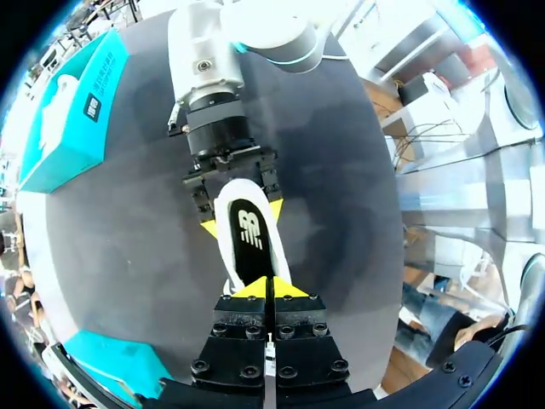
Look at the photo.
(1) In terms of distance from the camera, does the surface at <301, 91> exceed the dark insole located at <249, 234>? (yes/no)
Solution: yes
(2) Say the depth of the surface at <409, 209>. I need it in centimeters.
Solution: Close to 57.6 centimeters.
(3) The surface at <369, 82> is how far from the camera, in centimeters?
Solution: Somewhere near 121.5 centimeters.
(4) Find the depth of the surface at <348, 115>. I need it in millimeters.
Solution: It's 340 millimeters away.
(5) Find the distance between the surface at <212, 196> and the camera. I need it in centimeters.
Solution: Around 28.8 centimeters.
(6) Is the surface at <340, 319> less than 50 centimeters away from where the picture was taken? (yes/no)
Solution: yes
